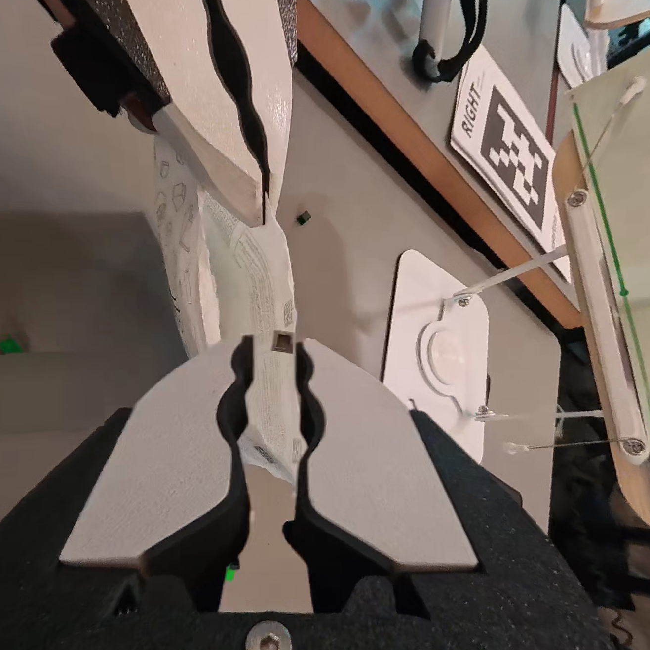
Operator: how far past the point at column 42, row 283 is the point at column 522, row 32, depth-wise
Measure in cm.
Robot: ~52.0 cm.
Operator: The point at column 397, row 375 to the point at column 290, row 205, how far, in cm?
Robot: ~19.8 cm.
Operator: Based on this photo, what's the distance between the point at column 42, row 283 and the point at column 522, row 32, in cm?
Robot: ~83.3 cm.
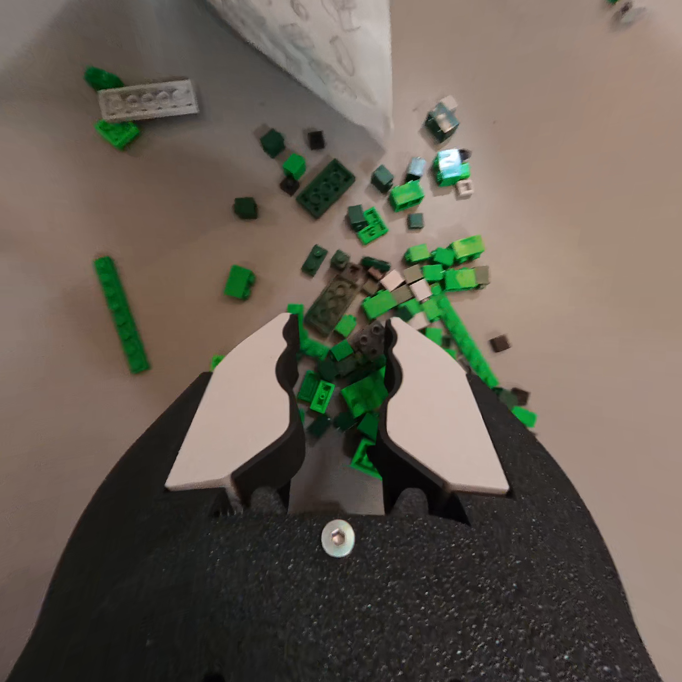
Operator: how far past the point at column 122, row 518 is the point at column 253, row 384, depth-wise
Measure in cm.
Robot: ~3.2 cm.
Operator: The point at column 149, row 305 to the point at column 122, row 518, how far, in cm?
Robot: ~12.7 cm.
Operator: Based on this photo, what's the distance between the point at column 557, row 640 and the point at column 26, row 319, in cm?
Robot: ~23.1 cm.
